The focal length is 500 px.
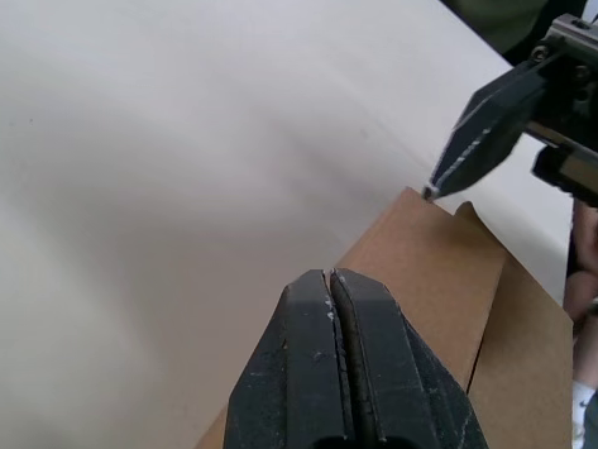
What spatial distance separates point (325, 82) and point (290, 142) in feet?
0.290

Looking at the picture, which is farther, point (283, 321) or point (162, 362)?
point (162, 362)

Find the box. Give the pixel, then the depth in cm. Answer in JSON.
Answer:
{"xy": [444, 272], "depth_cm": 12.6}

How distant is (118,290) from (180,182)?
2.40 inches

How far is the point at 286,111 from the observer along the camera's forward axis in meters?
0.280

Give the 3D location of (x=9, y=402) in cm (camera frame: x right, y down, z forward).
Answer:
(-7.0, 4.3, 11.5)

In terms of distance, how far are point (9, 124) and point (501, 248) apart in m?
0.167

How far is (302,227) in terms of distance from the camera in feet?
0.728

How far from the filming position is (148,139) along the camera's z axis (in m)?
0.205

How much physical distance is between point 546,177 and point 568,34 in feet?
0.163

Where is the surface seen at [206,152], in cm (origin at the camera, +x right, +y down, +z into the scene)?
(-4.1, -3.2, 22.0)

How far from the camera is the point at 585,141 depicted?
0.174 m

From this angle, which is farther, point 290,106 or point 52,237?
point 290,106

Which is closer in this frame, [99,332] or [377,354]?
[377,354]

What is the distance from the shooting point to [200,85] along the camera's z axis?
0.252 m

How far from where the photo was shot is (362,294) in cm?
7.7

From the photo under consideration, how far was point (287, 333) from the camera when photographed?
70 mm

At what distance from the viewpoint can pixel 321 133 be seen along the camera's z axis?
0.285m
